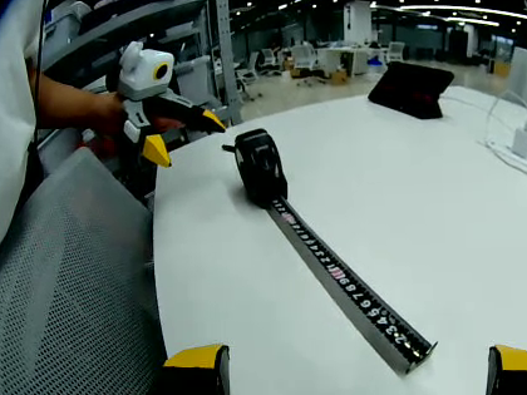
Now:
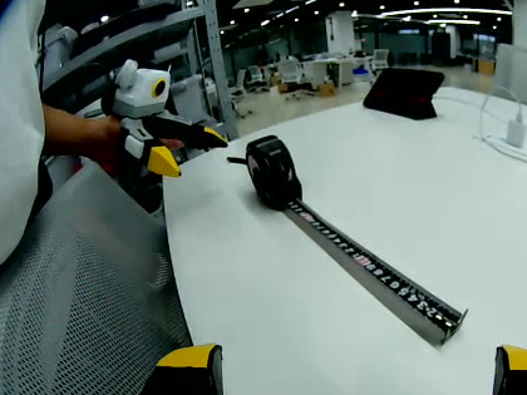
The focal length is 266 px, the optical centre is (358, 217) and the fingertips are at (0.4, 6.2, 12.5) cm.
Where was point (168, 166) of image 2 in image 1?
[159, 155]
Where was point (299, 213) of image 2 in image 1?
[281, 213]
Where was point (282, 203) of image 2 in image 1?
[267, 201]
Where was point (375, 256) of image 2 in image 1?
[350, 269]
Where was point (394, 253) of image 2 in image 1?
[372, 267]
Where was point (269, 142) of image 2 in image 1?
[257, 136]
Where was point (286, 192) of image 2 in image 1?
[271, 190]
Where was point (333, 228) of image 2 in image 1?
[312, 233]
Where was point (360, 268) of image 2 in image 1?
[333, 282]
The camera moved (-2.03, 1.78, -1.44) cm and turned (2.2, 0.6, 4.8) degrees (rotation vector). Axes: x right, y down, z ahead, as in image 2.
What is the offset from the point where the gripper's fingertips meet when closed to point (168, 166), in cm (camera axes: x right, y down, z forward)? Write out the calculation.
Same point in image 1: (159, 155)
Lens distortion: too large to triangulate
Depth by eye ≈ 22.9 cm
Right of the camera ≈ -20.3 cm
Down from the camera ≈ -5.5 cm
From the fingertips = (right, down, depth) - fingertips = (-20.3, -5.5, 22.9) - (0.4, 6.2, 12.5) = (-20.7, -11.7, 10.4) cm
Between the fingers? no
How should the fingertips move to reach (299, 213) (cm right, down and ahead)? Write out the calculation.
Same point in image 1: (281, 213)
Lens distortion: small
Without the rotation = (281, 213) rotated by (-2.2, -0.6, -4.8) degrees = (278, 230)
Shift in x = 278 - 299 = -21 px
Pixels from centre = 278 - 358 = -80 px
Depth = (focal length · move right - pixels from centre · move ahead) / shift = (266 · (-2.03) - (-80) · (-1.44)) / (-21) = (-539.98 - 115.2) / (-21) = -655.18 / (-21) = 31.2 cm
Right of the camera = (x - centre x) · depth / focal length = (299 - 358) · 31.2 / 266 = -6.9 cm
Down from the camera = (y - centre y) · depth / focal length = (213 - 217) · 31.2 / 266 = -0.5 cm
From the fingertips = (right, down, depth) - fingertips = (-6.9, -0.5, 31.2) - (0.4, 6.2, 12.5) = (-7.3, -6.7, 18.7) cm
Between the fingers? no
